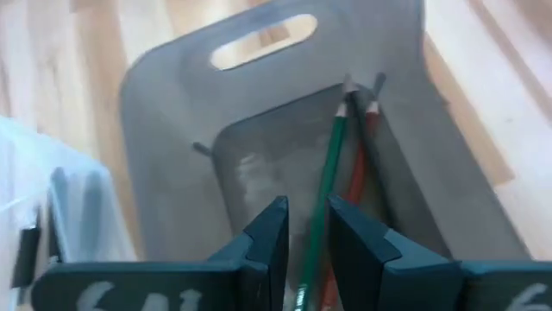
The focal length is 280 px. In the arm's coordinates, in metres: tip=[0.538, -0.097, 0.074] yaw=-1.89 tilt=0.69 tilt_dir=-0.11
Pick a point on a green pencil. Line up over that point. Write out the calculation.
Green pencil: pixel (311, 263)
Where the gripper would land: (314, 225)
Error right in the picture ≈ -0.002 m
Error up in the picture ≈ -0.023 m
Picture right, in the arm's axes = (cos(yaw), sin(yaw)) = (cos(-1.89), sin(-1.89)) = (-0.314, -0.949)
Picture up, in the arm's axes = (-sin(yaw), cos(yaw)) = (0.949, -0.314)
Move = error right * picture right + error up * picture up = -0.002 * (-0.314, -0.949) + (-0.023) * (0.949, -0.314) = (-0.021, 0.009) m
Target = tip + move = (0.538, -0.097) + (-0.021, 0.009) = (0.517, -0.088) m
Distance to move = sqrt((-0.021)^2 + 0.009^2) = 0.023 m
Lined up before the move (within 0.02 m)? 0.023 >= 0.02, so no
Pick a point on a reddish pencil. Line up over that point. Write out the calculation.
Reddish pencil: pixel (326, 297)
Where the gripper would land: (314, 225)
Error right in the picture ≈ 0.006 m
Error up in the picture ≈ -0.042 m
Picture right, in the arm's axes = (cos(yaw), sin(yaw)) = (cos(-1.89), sin(-1.89)) = (-0.314, -0.949)
Picture up, in the arm's axes = (-sin(yaw), cos(yaw)) = (0.949, -0.314)
Move = error right * picture right + error up * picture up = 0.006 * (-0.314, -0.949) + (-0.042) * (0.949, -0.314) = (-0.042, 0.007) m
Target = tip + move = (0.538, -0.097) + (-0.042, 0.007) = (0.496, -0.090) m
Distance to move = sqrt((-0.042)^2 + 0.007^2) = 0.043 m
Lined up before the move (within 0.02 m)? 0.043 >= 0.02, so no
